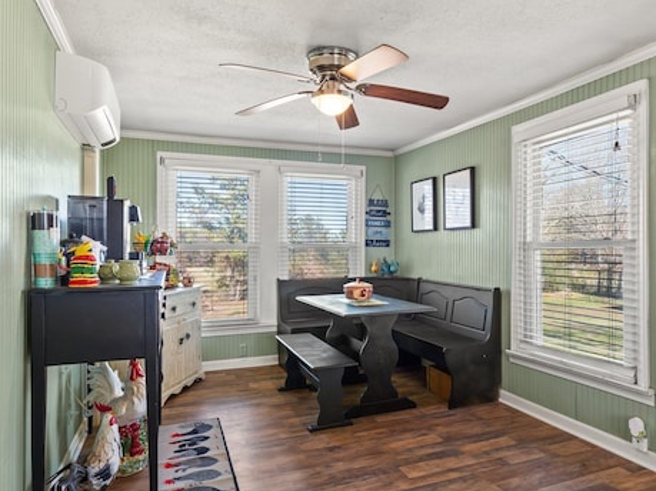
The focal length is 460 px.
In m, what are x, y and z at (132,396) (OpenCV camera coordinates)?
(-1.17, 0.91, 2.80)

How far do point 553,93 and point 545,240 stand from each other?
42.6 inches

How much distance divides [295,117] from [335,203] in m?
1.46

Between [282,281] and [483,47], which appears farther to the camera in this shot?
[282,281]

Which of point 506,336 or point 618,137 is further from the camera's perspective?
point 506,336

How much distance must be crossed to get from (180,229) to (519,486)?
3804mm

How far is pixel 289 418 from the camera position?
344cm

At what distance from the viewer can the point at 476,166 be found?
164 inches

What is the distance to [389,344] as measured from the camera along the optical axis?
11.9 ft

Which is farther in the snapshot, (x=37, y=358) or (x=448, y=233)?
(x=448, y=233)

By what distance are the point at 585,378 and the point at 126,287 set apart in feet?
9.44

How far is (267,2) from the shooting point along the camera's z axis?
2.24 metres

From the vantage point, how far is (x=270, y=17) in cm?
239

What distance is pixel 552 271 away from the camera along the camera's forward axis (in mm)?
3350

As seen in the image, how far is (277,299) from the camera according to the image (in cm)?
500

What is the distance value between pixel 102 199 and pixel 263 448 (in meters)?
1.83

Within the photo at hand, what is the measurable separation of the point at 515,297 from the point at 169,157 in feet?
11.7

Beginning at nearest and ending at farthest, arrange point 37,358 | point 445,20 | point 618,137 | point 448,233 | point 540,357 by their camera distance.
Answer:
point 37,358 → point 445,20 → point 618,137 → point 540,357 → point 448,233

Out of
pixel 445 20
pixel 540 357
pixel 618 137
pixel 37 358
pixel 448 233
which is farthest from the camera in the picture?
pixel 448 233

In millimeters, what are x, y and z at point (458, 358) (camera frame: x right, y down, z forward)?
(1053, 918, 3605)

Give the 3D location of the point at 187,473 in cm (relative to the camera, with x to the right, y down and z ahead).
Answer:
(-80, 131, 265)

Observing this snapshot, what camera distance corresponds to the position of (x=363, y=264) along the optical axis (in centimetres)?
547

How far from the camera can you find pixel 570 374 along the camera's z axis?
3.10m
